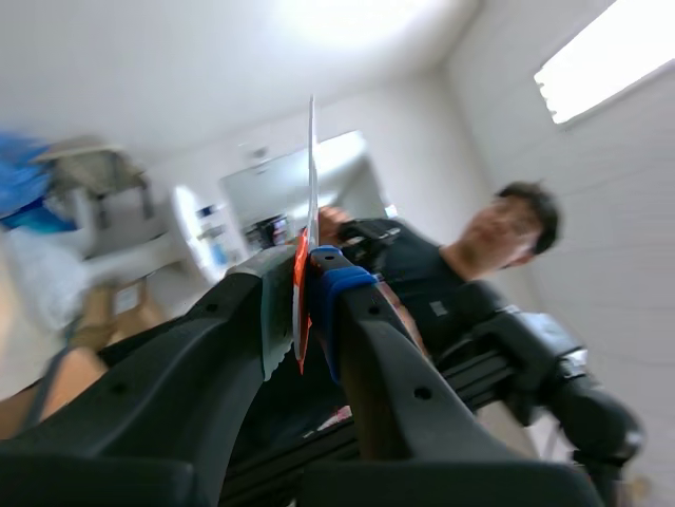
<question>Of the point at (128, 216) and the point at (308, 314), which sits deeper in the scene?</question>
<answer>the point at (128, 216)</answer>
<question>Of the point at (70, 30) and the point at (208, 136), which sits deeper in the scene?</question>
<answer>the point at (208, 136)</answer>
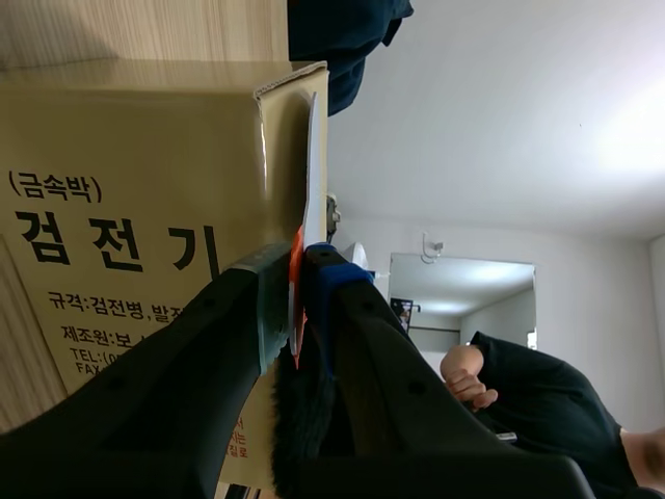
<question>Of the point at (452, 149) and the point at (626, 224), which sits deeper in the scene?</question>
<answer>the point at (626, 224)</answer>
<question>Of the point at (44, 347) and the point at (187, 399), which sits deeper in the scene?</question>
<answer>the point at (44, 347)</answer>
